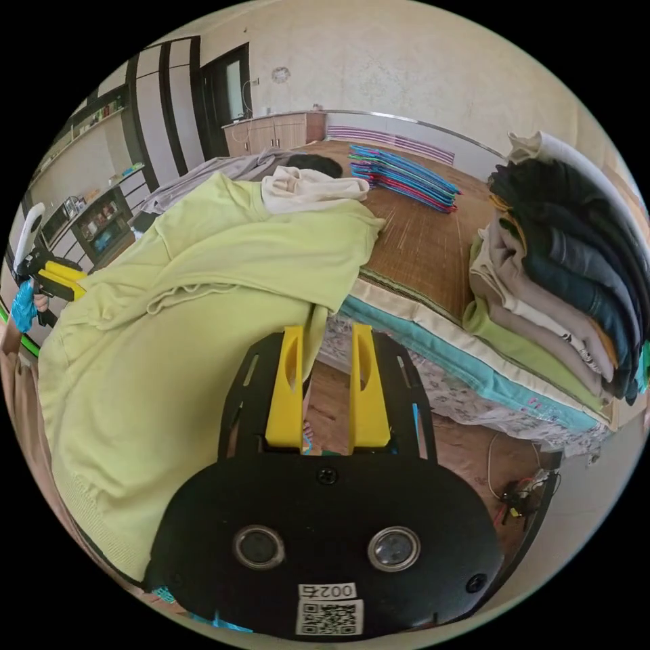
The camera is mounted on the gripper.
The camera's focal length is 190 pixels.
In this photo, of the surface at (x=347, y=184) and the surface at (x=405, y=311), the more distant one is the surface at (x=347, y=184).
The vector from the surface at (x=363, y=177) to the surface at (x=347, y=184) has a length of 13 centimetres.
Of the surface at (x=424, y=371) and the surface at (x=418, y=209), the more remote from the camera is the surface at (x=418, y=209).
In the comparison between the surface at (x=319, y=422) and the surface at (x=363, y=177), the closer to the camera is the surface at (x=363, y=177).
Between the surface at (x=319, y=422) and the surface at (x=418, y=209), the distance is 82 centimetres.
